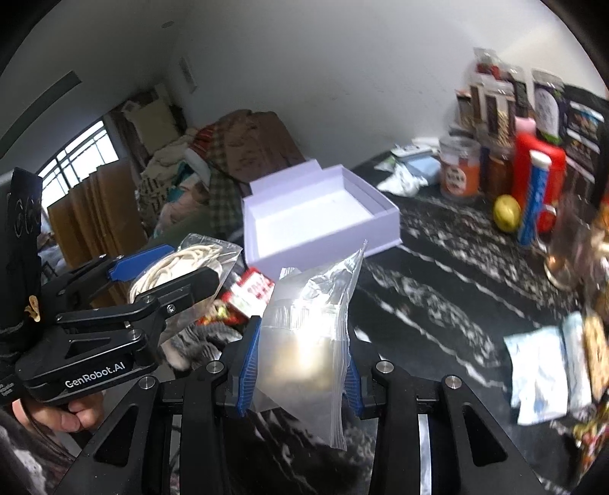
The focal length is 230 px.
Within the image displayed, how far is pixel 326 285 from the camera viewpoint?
0.377 feet

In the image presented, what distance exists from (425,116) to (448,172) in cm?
29.1

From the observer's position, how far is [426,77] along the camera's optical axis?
402mm

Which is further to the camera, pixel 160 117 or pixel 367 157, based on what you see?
pixel 160 117

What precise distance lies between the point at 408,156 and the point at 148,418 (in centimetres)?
58.5

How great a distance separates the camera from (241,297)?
0.275m

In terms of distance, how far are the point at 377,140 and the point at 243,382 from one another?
80.8 centimetres

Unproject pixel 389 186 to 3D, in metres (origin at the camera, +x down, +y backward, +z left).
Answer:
(-0.159, -0.462, -0.190)

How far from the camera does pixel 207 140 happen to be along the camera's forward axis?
82.1cm

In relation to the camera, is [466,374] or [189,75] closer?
[466,374]

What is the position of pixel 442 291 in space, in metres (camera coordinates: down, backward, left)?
(0.038, -0.248, -0.172)

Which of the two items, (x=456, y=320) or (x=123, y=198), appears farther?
(x=123, y=198)

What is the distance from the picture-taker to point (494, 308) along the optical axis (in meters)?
0.202

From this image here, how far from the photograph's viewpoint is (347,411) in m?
0.184

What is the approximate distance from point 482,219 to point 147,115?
335.8 centimetres

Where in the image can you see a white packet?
(541, 369)

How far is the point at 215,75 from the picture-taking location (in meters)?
1.154

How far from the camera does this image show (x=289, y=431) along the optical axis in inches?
7.18

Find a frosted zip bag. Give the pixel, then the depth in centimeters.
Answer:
[308,335], 10.5 centimeters
